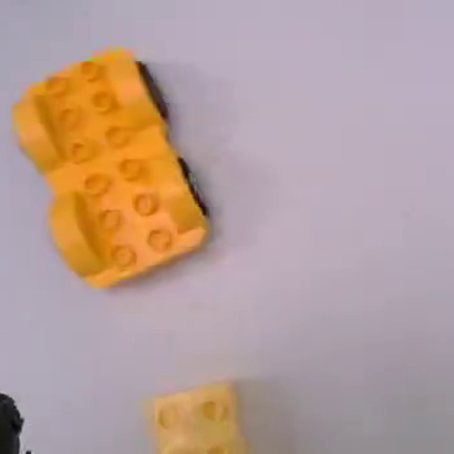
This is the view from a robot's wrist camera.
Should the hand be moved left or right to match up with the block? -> left
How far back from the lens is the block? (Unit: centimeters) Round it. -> around 19 cm
